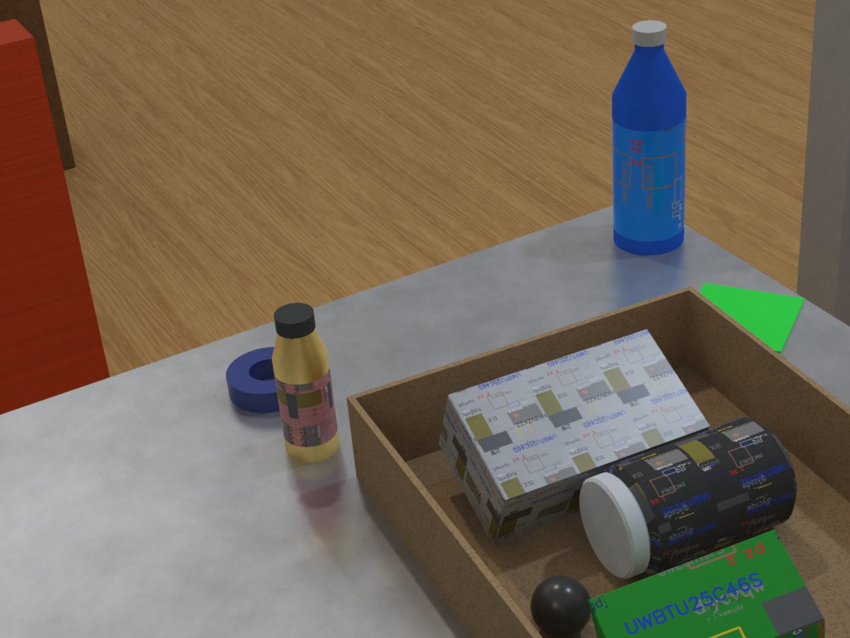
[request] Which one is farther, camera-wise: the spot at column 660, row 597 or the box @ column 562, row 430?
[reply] The box @ column 562, row 430
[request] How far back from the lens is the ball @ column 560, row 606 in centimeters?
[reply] Approx. 95.1 cm
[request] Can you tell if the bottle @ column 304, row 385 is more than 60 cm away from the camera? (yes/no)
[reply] Yes
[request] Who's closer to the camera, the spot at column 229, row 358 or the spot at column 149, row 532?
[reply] The spot at column 149, row 532
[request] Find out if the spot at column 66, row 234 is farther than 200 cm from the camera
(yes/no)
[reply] Yes
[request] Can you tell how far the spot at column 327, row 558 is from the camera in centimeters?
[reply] Approx. 106.3 cm
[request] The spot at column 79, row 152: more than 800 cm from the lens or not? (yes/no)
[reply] No
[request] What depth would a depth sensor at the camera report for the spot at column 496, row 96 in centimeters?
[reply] Approx. 402.1 cm
